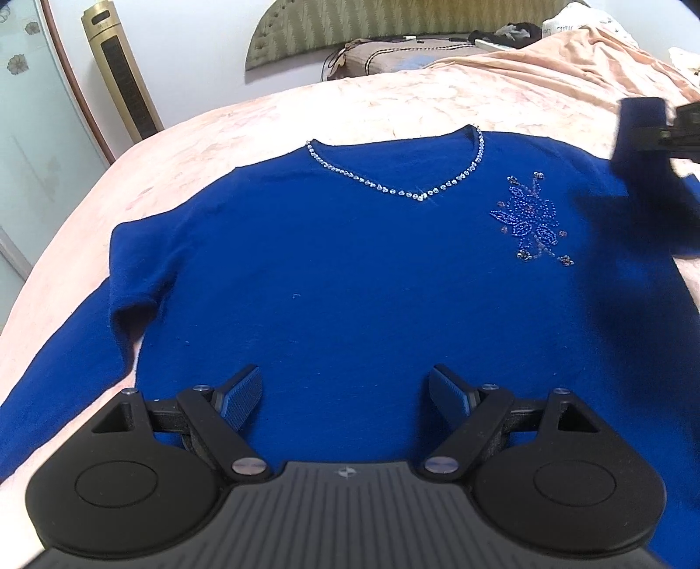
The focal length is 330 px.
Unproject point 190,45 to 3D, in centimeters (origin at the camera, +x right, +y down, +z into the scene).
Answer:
(-62.1, -97.0, 90.7)

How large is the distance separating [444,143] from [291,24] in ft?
3.724

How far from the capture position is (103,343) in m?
0.189

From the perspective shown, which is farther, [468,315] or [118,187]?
[118,187]

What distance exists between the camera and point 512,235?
8.20 inches

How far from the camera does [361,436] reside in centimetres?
14.2

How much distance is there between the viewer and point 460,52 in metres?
0.813

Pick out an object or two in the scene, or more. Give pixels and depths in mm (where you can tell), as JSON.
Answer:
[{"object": "frosted glass door", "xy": [30, 144]}, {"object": "gold tower fan", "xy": [120, 74], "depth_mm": 726}, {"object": "peach bedspread", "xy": [306, 109], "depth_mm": 451}, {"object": "blue sweater", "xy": [350, 271], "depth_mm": 209}, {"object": "beaded flower", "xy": [531, 219], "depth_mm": 216}]

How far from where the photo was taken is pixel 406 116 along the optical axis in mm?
373

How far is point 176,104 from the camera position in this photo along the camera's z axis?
1072mm

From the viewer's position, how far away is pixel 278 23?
3.061ft

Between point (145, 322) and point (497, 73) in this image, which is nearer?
point (145, 322)

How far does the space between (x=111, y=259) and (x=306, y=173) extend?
199 millimetres

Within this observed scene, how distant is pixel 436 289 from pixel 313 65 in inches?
52.38

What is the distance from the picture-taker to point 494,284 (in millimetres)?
185

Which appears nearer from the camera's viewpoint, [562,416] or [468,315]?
[562,416]

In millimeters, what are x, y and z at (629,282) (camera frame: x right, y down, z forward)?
(195, -7, 165)

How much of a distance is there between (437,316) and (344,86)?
515 mm
